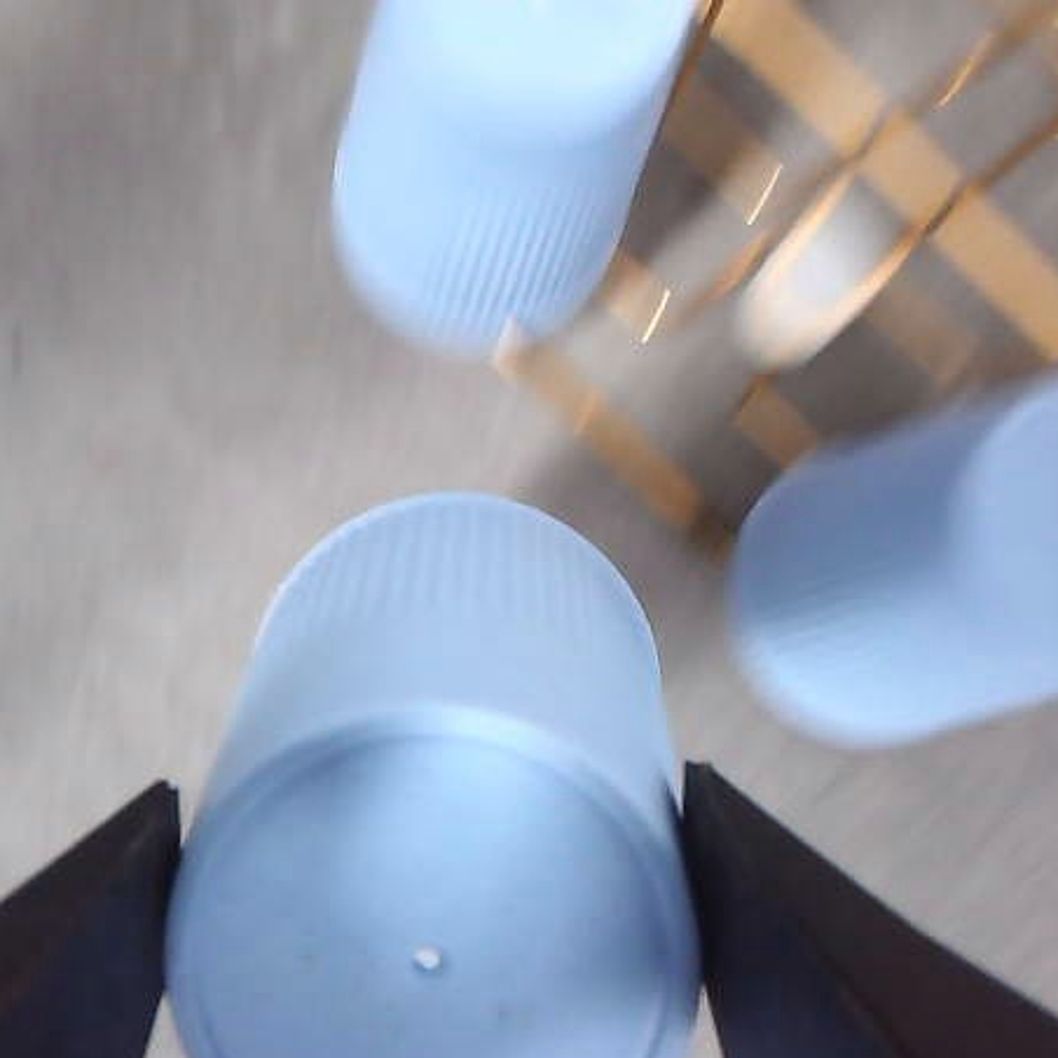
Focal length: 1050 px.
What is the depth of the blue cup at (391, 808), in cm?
10.9
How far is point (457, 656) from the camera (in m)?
0.116
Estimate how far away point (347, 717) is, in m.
0.108
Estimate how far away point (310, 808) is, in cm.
10.8
